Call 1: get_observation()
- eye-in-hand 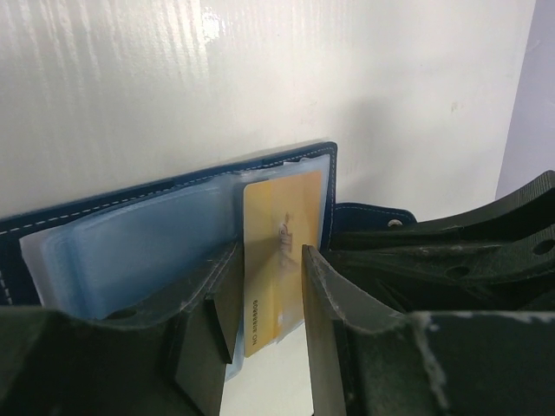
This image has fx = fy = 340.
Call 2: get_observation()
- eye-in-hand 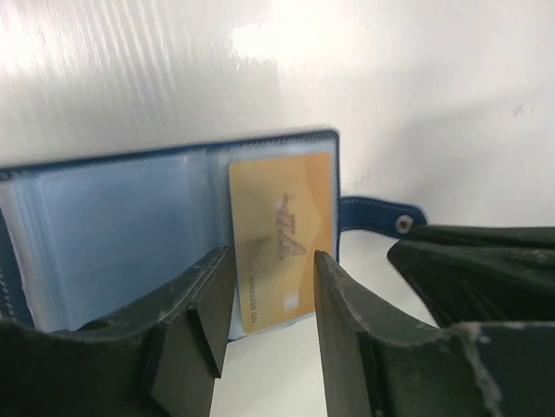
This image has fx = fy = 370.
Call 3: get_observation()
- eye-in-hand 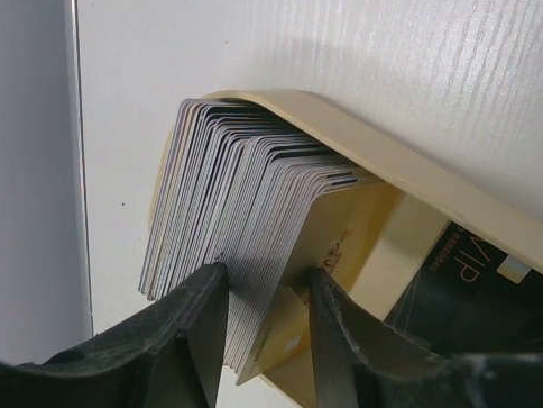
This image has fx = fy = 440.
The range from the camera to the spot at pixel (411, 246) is 168mm.
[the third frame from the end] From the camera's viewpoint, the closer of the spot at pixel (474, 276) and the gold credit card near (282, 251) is the spot at pixel (474, 276).
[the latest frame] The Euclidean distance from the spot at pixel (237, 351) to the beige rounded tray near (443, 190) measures 90mm.
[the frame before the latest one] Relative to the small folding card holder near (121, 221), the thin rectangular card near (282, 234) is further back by 38mm.
